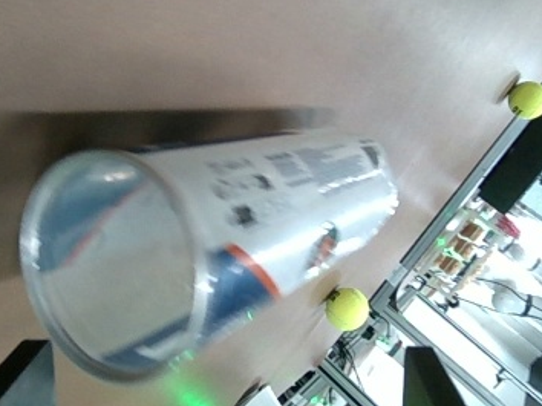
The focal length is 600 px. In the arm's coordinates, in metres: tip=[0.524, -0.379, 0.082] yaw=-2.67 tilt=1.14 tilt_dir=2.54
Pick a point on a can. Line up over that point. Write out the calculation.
Can: pixel (155, 250)
Going straight down, the gripper lands at: (56, 202)
Error right in the picture ≈ 0.012 m
Error up in the picture ≈ -0.003 m
Picture right, in the arm's axes = (cos(yaw), sin(yaw)) = (cos(-2.67), sin(-2.67)) = (-0.891, -0.454)
Picture up, in the arm's axes = (-sin(yaw), cos(yaw)) = (0.454, -0.891)
Move = error right × picture right + error up × picture up = 0.012 × (-0.891, -0.454) + (-0.003) × (0.454, -0.891) = (-0.012, -0.003) m
New position = tip + move = (0.524, -0.379) + (-0.012, -0.003) = (0.512, -0.382) m
Length of the move = √((-0.012)² + (-0.003)²) = 0.012 m
Lined up before the move (within 0.02 m)? 0.012 < 0.02, so yes
